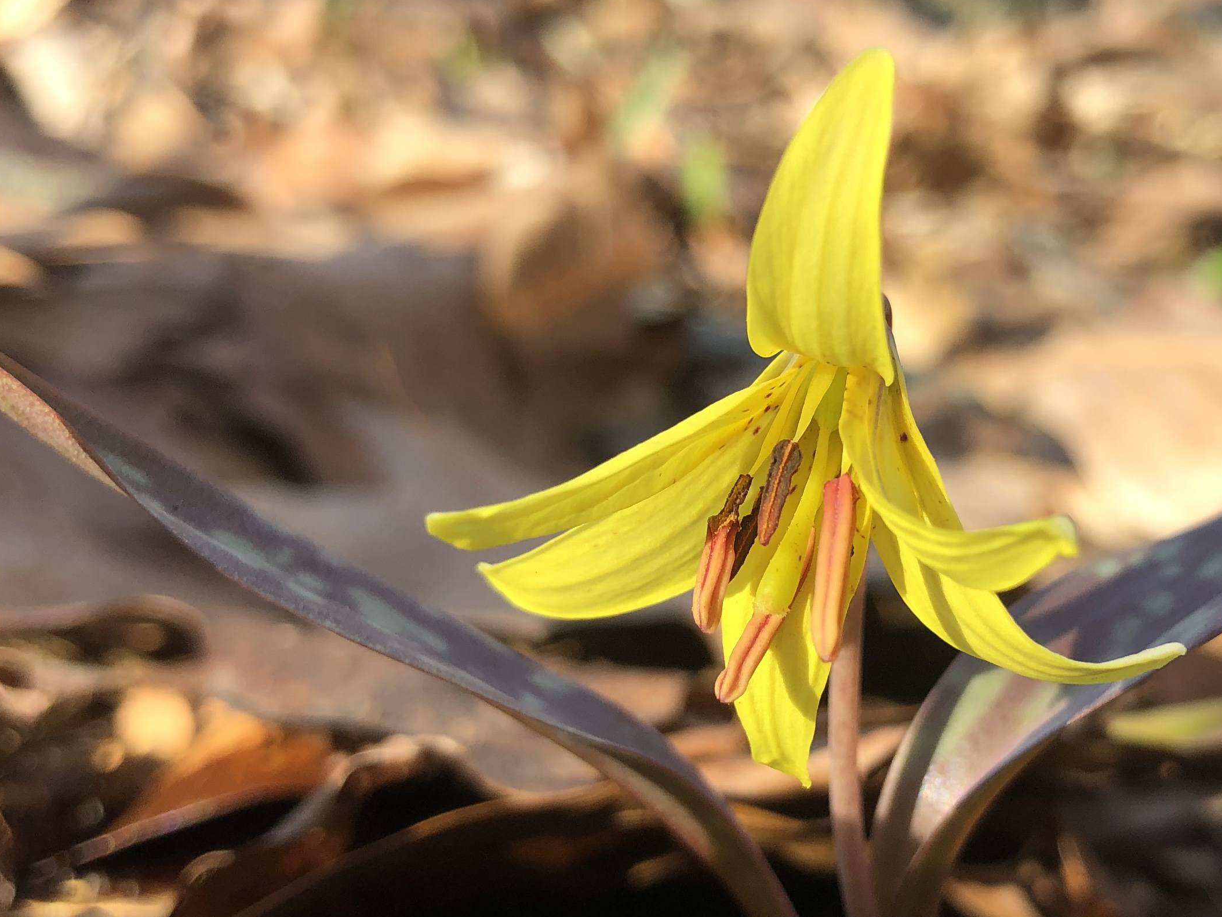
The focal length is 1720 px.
| the yellow trout lily flower seen at <793, 472> depth (from camera) | 128 millimeters |
| range to point <829, 229> | 111 millimeters |
| larger camera distance point <821, 171> or the mottled green leaf seen at <397, 638> | the mottled green leaf seen at <397, 638> |
| true distance point <821, 171> to the yellow trout lily flower seen at <793, 472> | 28 millimeters |
